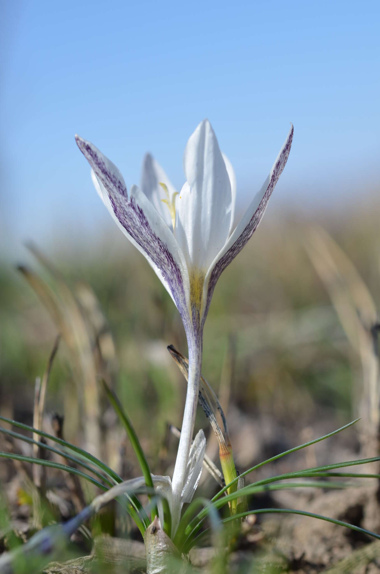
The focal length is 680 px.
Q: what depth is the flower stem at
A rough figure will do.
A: Roughly 11 cm.
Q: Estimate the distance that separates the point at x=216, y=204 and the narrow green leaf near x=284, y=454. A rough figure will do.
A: Roughly 4 cm.
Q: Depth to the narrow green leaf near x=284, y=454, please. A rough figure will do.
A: Roughly 11 cm.
